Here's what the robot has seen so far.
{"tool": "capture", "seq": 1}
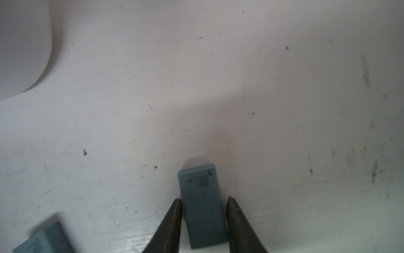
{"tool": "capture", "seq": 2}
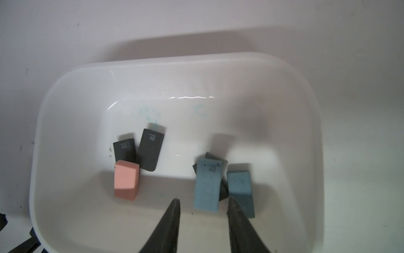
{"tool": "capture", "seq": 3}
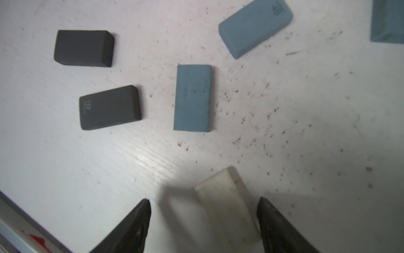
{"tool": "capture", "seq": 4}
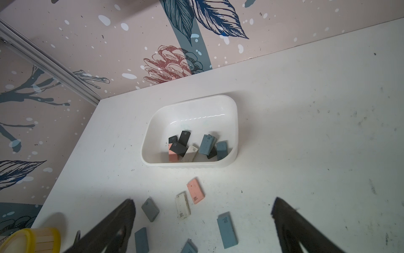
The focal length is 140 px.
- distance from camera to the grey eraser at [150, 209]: 0.33m.
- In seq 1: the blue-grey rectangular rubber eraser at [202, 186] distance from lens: 0.09m.
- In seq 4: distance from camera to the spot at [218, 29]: 0.45m.
